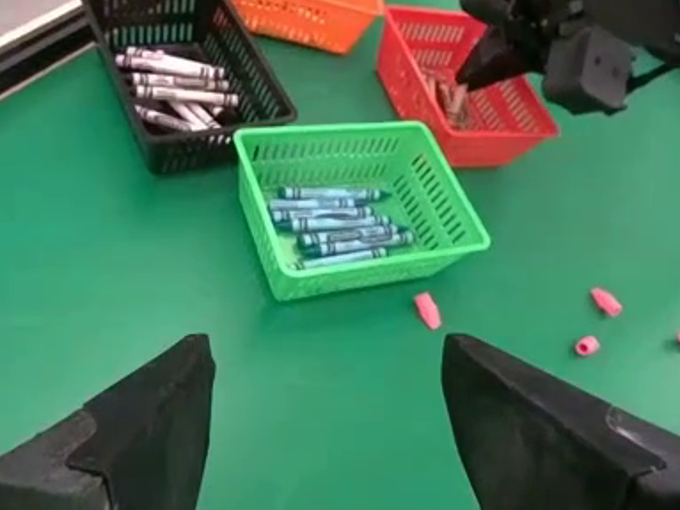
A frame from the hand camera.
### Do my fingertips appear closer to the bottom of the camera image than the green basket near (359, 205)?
yes

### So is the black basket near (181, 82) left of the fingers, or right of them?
left

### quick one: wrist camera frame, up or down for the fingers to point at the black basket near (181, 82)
up

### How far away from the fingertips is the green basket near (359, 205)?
about 34.3 centimetres

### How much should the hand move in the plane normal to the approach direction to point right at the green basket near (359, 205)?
right 5.3 centimetres and down 5.5 centimetres

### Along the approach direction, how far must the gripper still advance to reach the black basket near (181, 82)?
about 37.2 centimetres

